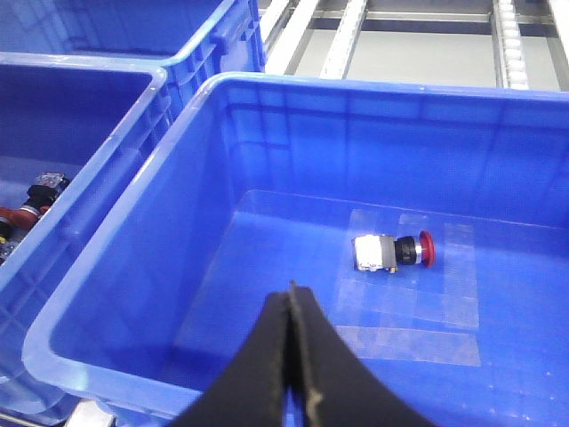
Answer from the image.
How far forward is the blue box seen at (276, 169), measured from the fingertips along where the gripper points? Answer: 403 millimeters.
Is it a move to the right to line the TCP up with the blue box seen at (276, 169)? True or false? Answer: False.
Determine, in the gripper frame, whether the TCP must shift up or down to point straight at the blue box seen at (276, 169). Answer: Down.
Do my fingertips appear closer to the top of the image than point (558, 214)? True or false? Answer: False.
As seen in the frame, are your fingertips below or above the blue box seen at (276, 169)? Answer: Below.
